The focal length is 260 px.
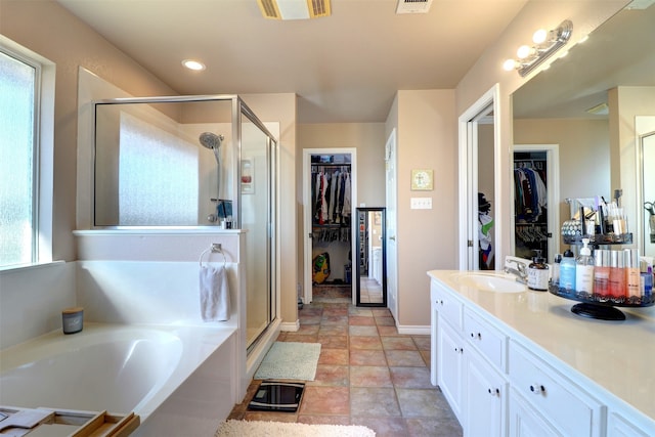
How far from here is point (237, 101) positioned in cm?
180

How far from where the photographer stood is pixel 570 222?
1.25m

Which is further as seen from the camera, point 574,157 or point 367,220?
point 367,220

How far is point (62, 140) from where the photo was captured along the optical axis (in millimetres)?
1627

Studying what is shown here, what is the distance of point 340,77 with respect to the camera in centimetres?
239

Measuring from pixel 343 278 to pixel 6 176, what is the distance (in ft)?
13.0

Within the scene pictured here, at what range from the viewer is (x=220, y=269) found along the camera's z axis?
1655 mm

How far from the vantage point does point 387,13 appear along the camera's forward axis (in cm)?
164

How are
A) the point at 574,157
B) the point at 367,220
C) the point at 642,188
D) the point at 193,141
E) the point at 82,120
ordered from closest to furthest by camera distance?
the point at 642,188 < the point at 574,157 < the point at 82,120 < the point at 193,141 < the point at 367,220

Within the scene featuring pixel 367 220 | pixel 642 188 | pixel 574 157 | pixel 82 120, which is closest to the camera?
pixel 642 188

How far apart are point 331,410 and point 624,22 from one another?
7.69 ft

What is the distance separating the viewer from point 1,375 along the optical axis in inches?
45.7

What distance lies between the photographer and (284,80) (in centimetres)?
246

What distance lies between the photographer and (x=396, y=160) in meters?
2.73

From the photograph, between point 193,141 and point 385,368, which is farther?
point 193,141

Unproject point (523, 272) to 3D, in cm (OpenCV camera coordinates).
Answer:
(114, 32, 153)

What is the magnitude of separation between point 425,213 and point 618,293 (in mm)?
1752

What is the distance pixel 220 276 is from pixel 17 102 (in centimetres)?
146

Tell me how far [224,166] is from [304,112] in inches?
58.4

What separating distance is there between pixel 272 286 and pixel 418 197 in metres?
1.72

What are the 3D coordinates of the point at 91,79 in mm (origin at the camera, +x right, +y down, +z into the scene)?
(-1600, -944, 1785)

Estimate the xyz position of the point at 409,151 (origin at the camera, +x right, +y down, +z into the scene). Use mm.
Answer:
(832, -672, 2658)
